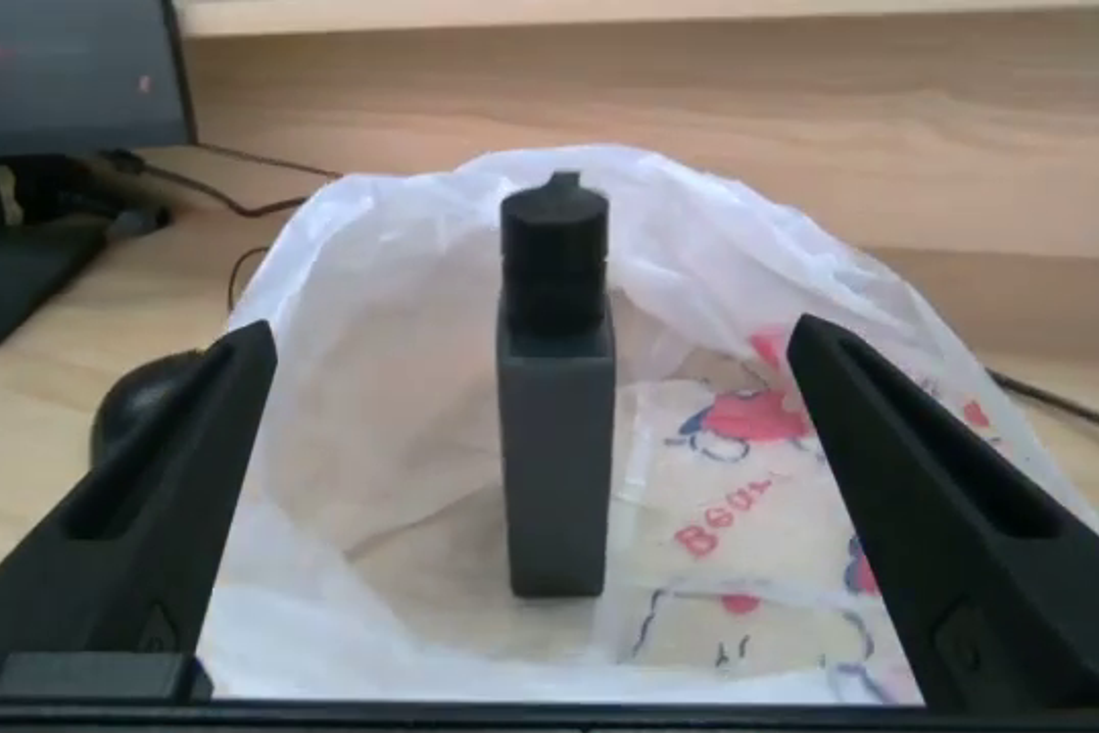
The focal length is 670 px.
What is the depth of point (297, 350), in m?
0.208
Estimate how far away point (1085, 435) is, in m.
0.292
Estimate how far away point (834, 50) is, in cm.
39.8
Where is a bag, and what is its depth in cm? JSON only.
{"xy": [732, 625], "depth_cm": 22.5}
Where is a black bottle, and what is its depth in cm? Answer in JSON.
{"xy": [556, 364], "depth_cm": 18.8}
